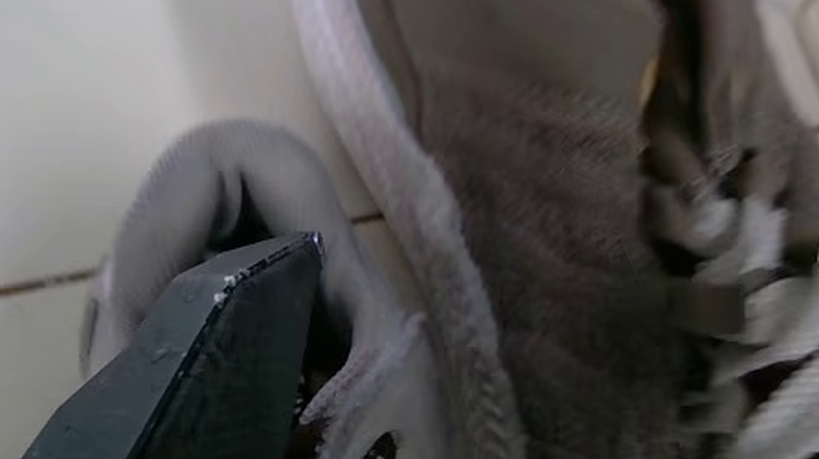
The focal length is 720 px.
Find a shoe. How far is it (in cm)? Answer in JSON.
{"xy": [586, 158], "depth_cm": 12.5}
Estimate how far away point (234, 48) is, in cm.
18.3
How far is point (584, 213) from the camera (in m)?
0.127
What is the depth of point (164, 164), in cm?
12.3
